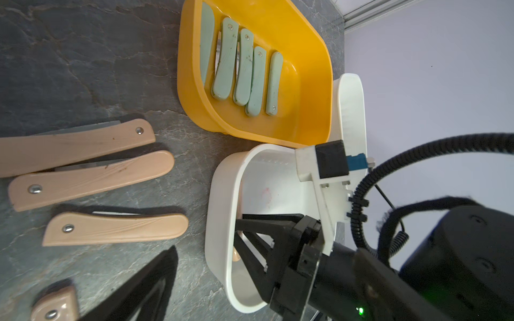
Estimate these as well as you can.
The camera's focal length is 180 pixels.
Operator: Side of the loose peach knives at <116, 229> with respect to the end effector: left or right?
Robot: Left
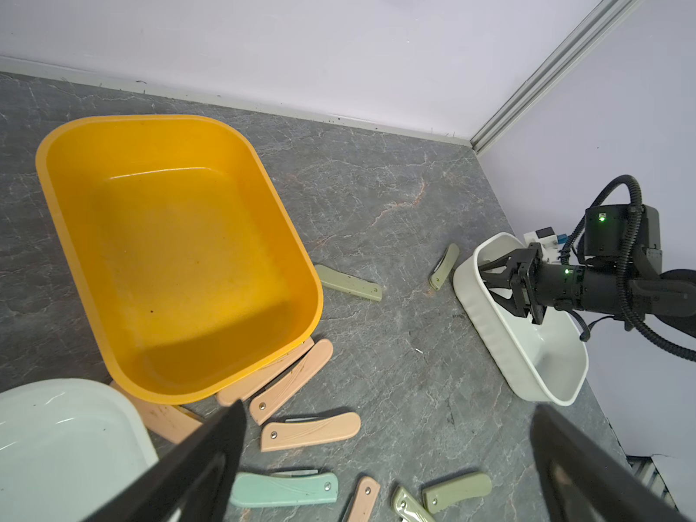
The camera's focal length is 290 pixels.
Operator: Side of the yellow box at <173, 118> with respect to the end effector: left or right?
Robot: Left
